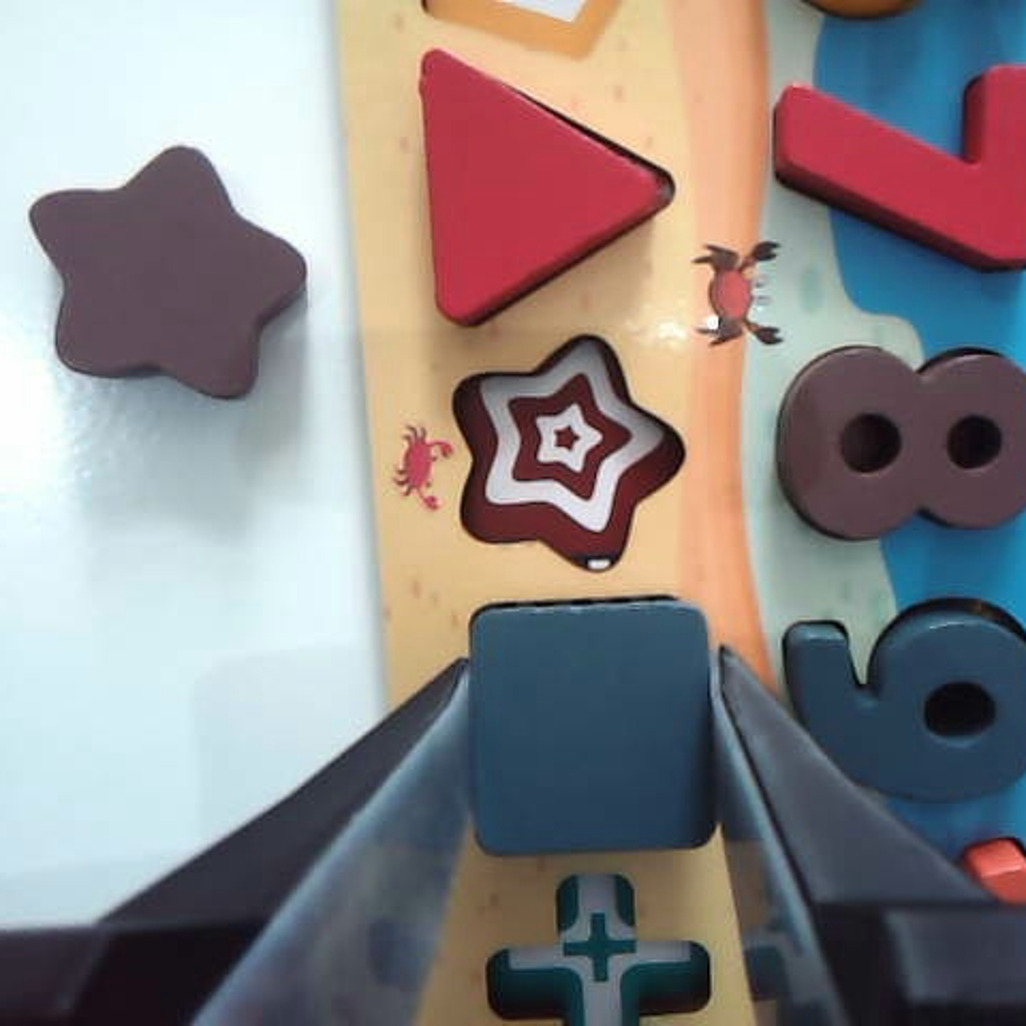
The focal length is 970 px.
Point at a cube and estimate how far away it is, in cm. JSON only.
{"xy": [593, 721], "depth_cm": 12.0}
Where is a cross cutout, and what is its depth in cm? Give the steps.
Pixel: (597, 967)
Edges: (501, 950), (706, 950)
Apparent size = 706 - 501 = 205 px
Actual size ≈ 3.2 cm
Distance from the camera = focal length × actual size / apparent size = 970 × 3.2 / 205 = 15.1 cm
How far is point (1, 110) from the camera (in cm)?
12.3
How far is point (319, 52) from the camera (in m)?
0.13
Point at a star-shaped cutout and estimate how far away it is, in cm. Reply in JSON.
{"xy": [567, 445], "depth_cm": 14.1}
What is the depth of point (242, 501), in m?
0.14
